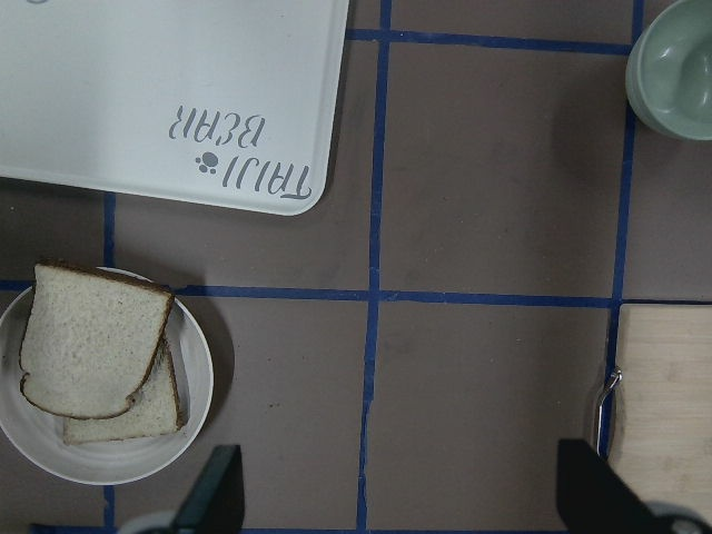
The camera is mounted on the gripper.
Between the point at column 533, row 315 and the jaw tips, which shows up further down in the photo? The jaw tips
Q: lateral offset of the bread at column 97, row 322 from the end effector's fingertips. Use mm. Left 230 mm
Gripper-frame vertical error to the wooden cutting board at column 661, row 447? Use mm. Down 151 mm
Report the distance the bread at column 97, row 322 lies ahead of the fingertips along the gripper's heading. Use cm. About 26.9 cm
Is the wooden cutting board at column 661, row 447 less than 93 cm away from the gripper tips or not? Yes
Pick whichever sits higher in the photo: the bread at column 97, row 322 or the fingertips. The bread at column 97, row 322
